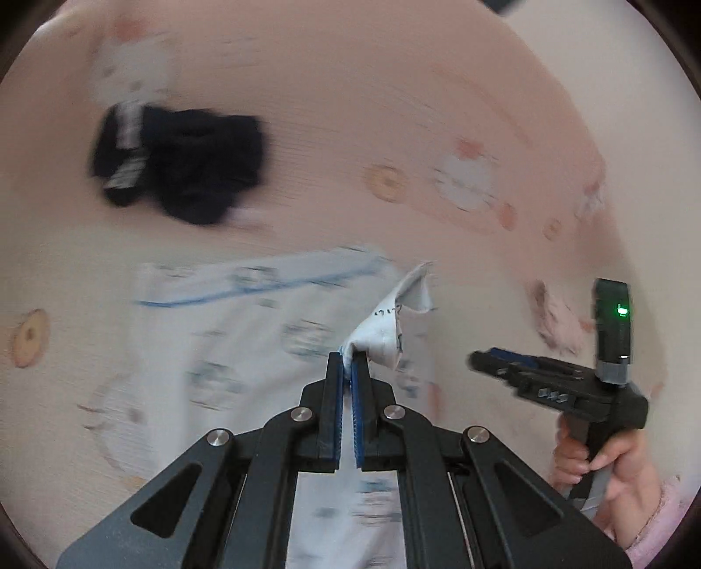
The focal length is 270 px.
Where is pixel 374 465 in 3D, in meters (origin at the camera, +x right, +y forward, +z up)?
(0.007, 0.066, -0.049)

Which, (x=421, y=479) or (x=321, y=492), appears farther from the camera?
(x=321, y=492)

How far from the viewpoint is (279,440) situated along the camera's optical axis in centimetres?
6.5

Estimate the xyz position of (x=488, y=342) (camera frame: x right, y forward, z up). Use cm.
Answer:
(20.8, 35.9, -7.4)

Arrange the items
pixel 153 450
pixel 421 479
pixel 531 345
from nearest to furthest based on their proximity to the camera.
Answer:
1. pixel 421 479
2. pixel 153 450
3. pixel 531 345

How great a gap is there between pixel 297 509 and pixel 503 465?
205 millimetres

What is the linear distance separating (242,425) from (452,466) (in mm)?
193

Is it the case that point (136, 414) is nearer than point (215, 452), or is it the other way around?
point (215, 452)

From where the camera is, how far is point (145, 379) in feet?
0.59

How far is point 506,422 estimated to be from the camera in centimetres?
29.8

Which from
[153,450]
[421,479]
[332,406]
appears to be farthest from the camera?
[153,450]

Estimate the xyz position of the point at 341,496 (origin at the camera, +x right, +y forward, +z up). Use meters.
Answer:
(-0.006, 0.189, -0.180)

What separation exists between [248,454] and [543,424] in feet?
1.54

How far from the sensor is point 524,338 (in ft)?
1.32

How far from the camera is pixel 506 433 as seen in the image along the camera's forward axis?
0.945ft

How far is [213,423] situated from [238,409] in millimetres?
26

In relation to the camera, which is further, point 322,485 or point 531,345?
point 531,345

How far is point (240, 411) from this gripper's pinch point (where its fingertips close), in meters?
0.14

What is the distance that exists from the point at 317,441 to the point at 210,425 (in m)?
0.17

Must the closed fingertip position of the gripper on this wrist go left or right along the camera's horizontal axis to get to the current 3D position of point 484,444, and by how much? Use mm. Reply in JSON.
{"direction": "right", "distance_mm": 37}

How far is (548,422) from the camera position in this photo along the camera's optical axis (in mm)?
328

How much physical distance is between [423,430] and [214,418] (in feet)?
0.64

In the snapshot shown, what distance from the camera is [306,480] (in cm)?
19.0

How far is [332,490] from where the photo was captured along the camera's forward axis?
190 mm

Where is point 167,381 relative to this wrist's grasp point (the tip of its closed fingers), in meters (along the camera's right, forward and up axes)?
(-0.159, 0.058, -0.043)

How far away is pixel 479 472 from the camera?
0.05m

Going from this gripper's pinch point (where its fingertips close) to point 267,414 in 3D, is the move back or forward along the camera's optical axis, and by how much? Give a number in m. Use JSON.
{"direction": "forward", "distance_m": 0.081}
